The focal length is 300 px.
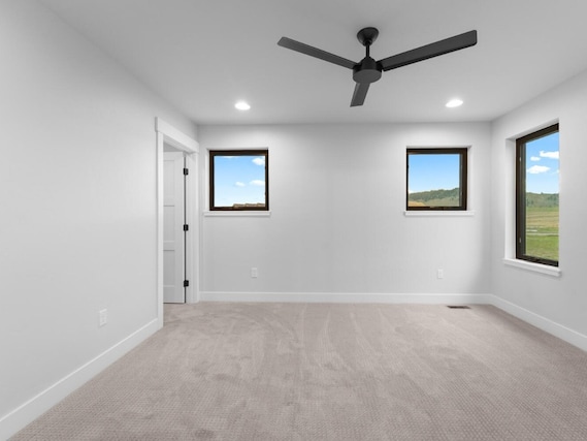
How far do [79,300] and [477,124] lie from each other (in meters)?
4.67

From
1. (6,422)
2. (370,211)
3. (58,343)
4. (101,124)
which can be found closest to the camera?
(6,422)

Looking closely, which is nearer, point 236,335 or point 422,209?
point 236,335

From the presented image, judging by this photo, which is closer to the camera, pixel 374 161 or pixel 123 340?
pixel 123 340

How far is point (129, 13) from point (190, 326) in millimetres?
2739

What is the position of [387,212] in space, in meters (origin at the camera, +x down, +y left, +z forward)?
(-0.11, -1.28, 4.00)

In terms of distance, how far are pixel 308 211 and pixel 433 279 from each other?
1.92 metres

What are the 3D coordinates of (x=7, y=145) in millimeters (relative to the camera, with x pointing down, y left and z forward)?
(-399, 1511, 1658)

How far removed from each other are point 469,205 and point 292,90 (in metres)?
2.79

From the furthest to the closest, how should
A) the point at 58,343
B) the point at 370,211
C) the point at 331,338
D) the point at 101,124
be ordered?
the point at 370,211 → the point at 331,338 → the point at 101,124 → the point at 58,343

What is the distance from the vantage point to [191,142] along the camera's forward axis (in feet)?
12.8

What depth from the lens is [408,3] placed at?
175cm

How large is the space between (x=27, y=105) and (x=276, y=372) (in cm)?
230

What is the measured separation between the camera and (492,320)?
3250 mm

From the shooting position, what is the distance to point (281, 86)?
292 centimetres

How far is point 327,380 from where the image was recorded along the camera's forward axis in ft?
6.87

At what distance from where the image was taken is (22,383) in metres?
1.73

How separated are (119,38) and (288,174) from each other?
2344 mm

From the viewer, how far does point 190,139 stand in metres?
3.87

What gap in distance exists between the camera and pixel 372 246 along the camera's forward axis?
158 inches

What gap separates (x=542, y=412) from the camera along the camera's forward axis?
1698mm

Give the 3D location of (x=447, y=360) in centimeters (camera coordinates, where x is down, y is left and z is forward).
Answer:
(112, -123, 235)

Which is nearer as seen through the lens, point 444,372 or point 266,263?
point 444,372
